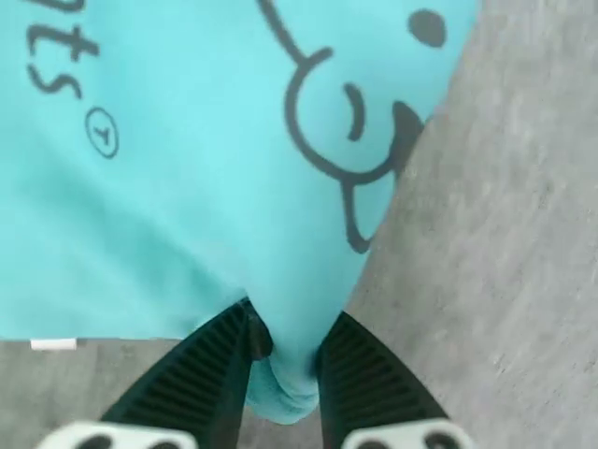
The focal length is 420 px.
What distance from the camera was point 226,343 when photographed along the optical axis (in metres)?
0.104

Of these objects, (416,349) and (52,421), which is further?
(416,349)

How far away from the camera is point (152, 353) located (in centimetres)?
17.2

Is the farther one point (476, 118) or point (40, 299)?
point (476, 118)

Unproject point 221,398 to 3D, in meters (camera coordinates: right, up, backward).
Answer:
(-0.015, -0.036, -0.088)

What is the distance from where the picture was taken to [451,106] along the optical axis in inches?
6.86

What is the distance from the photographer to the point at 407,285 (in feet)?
0.649

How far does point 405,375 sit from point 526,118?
0.150 metres

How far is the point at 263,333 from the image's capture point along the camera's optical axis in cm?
11.7

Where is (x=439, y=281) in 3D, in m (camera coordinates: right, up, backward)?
(0.069, -0.029, -0.204)

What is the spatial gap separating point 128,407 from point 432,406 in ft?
0.190

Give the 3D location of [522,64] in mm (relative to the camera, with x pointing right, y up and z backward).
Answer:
(96, 67, -180)

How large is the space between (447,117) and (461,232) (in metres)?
0.056

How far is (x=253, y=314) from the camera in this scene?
4.62 inches

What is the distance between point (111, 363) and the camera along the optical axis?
16.8 centimetres

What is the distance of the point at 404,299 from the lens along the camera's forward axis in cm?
20.0

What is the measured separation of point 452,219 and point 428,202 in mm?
17

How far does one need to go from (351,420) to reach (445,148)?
13.2cm

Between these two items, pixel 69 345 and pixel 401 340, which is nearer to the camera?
pixel 69 345

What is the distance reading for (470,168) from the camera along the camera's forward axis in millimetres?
189
